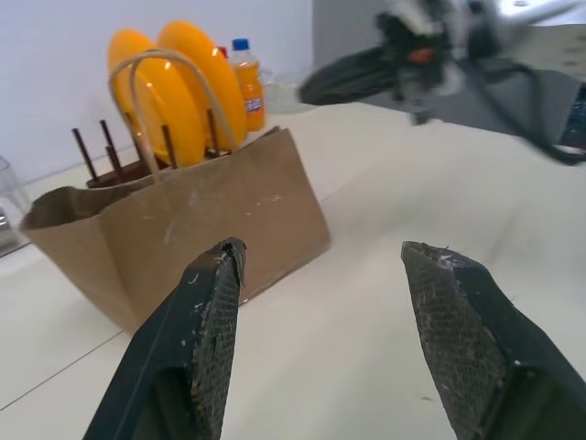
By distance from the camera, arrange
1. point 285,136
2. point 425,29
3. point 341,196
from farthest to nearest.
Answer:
1. point 341,196
2. point 285,136
3. point 425,29

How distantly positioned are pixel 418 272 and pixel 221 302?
0.164ft

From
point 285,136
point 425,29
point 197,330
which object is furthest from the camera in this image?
point 285,136

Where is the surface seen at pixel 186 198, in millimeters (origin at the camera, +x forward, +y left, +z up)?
(282, 81, 18)

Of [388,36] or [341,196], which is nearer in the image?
[388,36]

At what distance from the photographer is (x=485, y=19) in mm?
243

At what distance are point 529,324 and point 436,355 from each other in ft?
0.08

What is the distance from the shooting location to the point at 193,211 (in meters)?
0.29

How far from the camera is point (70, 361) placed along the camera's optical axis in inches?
11.76

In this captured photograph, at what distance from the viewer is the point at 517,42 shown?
25.1cm

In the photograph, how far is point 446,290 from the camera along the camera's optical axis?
7.6 centimetres

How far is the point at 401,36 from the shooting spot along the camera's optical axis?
0.800 feet

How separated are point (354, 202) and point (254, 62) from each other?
0.36 meters

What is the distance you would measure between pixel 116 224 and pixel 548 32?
32.2 centimetres

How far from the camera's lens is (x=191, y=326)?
63mm

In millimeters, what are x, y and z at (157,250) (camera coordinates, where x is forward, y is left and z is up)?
(274, 100, -22)

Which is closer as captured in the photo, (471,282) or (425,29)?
(471,282)

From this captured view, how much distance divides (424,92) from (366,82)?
0.04 m

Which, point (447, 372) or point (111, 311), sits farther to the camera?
point (111, 311)

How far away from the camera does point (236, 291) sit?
9.3cm

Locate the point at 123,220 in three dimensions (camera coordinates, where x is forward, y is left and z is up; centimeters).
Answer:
(25.2, 11.6, 0.1)

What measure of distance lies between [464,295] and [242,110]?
467 millimetres

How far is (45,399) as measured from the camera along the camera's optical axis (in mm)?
273
